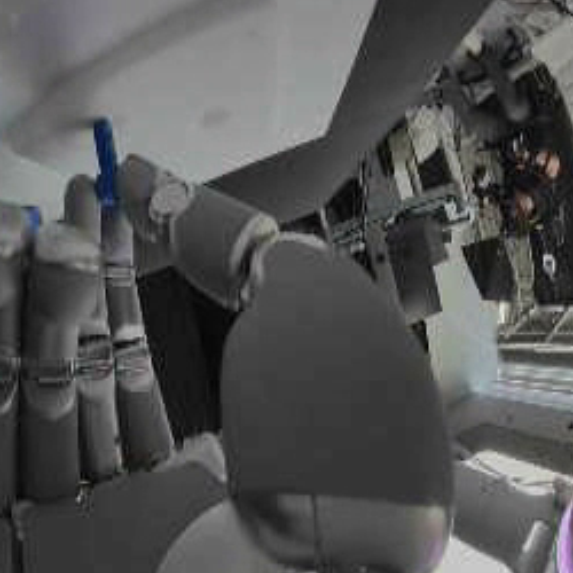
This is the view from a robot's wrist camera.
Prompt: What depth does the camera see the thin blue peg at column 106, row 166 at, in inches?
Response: 3.9

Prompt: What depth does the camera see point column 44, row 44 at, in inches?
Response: 2.4

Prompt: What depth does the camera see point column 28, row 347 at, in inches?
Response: 2.4

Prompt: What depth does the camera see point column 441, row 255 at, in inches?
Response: 58.6

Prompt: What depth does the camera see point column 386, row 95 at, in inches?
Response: 8.8

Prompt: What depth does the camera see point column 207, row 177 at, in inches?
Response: 9.3

